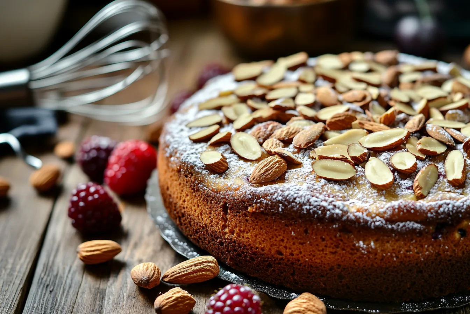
Say how far the dark raspberry at [93, 210] is from the whole almond at [192, 271]. [cm]
Answer:
Estimated: 5.6 cm.
Tell me how wide the dark raspberry at [93, 210] is. [cm]
Answer:
Maybe 2.0 cm.
Measure the width of the red raspberry at [130, 166] from the image. [cm]
Answer:
2.1 cm
Out of the whole almond at [192, 271] and the red raspberry at [130, 166], which is closer in?
Answer:
The whole almond sits closer.
